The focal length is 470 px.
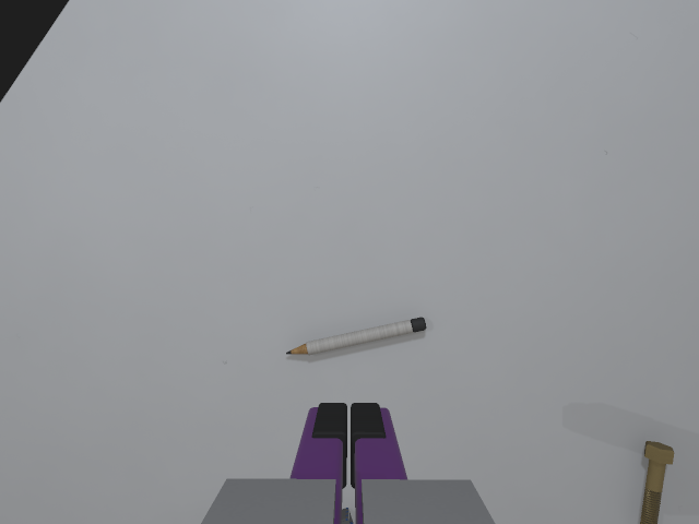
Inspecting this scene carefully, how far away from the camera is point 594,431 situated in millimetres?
324

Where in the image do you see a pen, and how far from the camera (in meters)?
(360, 336), 0.313 meters

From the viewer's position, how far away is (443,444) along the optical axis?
0.324 metres

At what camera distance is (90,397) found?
0.323 m

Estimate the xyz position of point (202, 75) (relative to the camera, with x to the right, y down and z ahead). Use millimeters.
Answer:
(-99, -125, 317)

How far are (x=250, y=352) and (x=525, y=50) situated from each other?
27.6cm

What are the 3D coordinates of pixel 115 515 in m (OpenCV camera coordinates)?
(-0.161, 0.175, 0.325)

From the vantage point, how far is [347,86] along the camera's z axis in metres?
0.317

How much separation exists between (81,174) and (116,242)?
52mm

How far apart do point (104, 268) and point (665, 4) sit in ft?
1.371

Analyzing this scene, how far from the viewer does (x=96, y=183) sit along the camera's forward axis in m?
0.319

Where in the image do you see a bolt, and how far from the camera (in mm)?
[654, 479], 313 mm

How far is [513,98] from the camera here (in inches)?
12.51

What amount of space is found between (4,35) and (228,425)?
1.785ft

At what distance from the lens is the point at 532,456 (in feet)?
1.065

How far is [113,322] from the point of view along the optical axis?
0.321m
